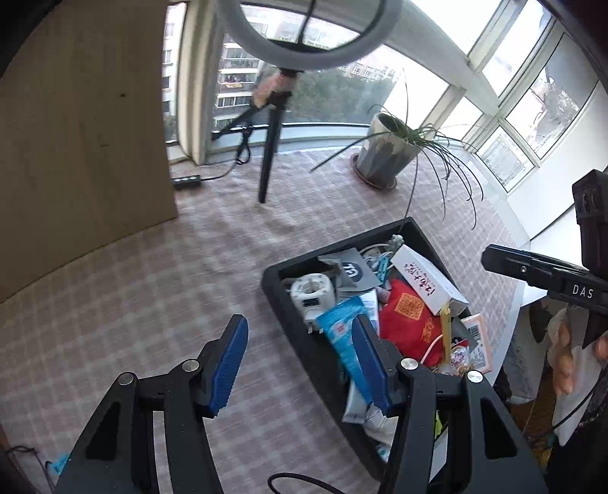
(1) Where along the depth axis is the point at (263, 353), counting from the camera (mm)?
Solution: ~282 millimetres
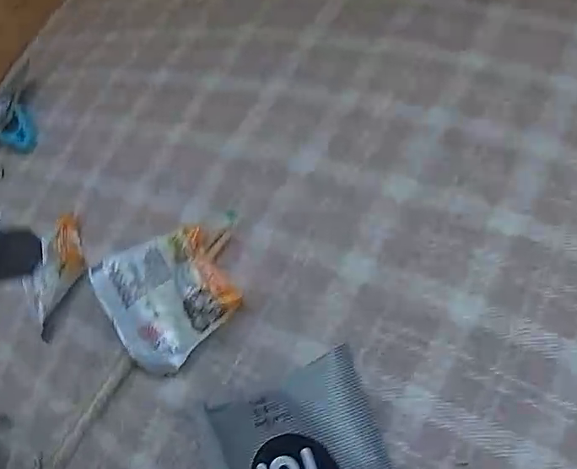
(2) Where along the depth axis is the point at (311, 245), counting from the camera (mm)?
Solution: ~233 millimetres
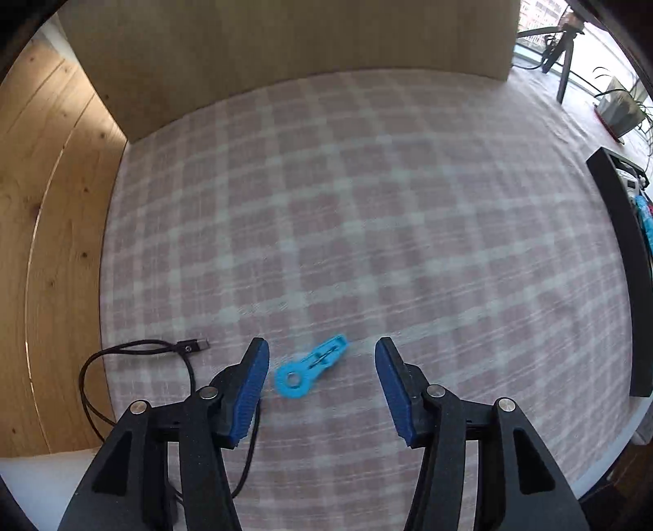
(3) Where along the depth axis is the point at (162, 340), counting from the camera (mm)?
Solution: ~177 millimetres
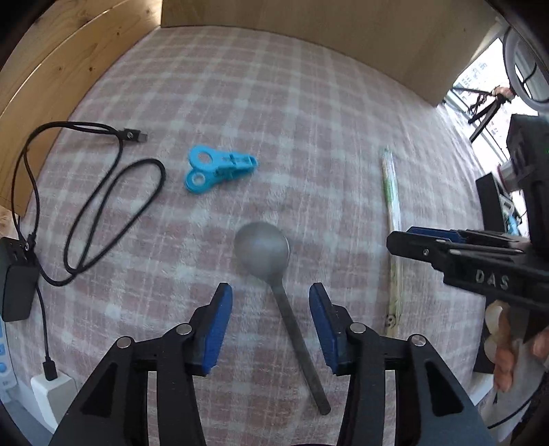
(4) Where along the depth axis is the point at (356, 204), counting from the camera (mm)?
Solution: ~188 millimetres
